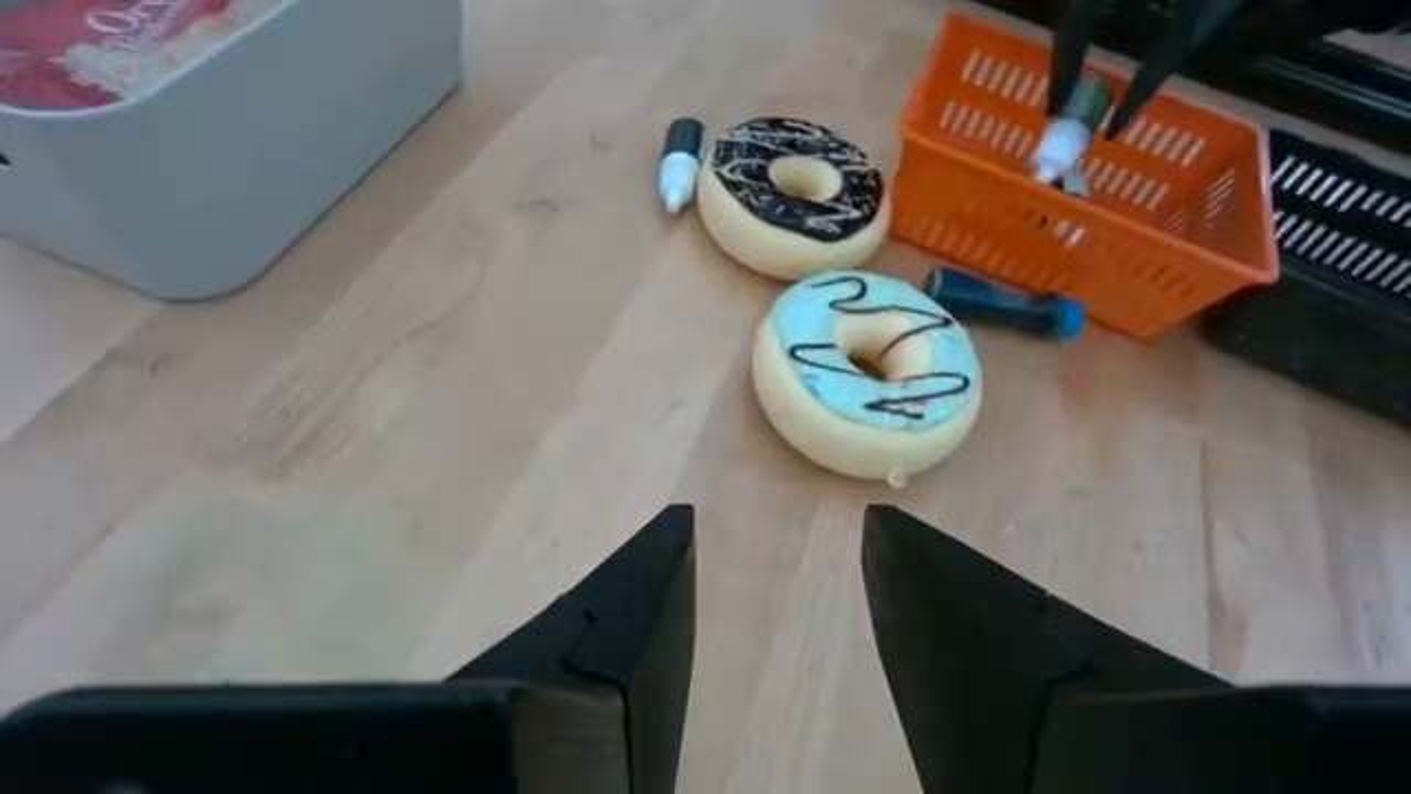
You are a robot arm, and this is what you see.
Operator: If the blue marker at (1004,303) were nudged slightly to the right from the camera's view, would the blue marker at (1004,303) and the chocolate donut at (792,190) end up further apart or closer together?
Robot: Further apart.
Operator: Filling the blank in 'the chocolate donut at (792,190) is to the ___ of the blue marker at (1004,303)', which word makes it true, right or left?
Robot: Left.
